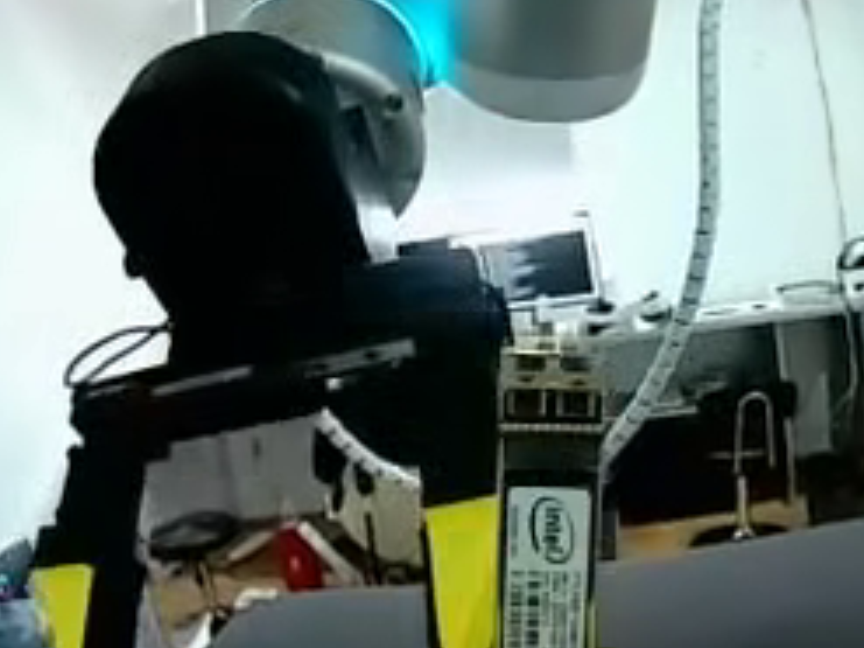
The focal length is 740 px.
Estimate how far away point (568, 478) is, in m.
0.103
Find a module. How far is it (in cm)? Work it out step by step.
Position in the image: (547, 544)
Opposite edges: (501, 542), (596, 542)
Size in pixels = 596 − 501 = 95 px
Actual size ≈ 1.3 cm
Distance from the camera = focal length × actual size / size in pixels = 740 × 1.3 / 95 = 10.1 cm
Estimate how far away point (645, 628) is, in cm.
57.0
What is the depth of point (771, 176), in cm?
282.2
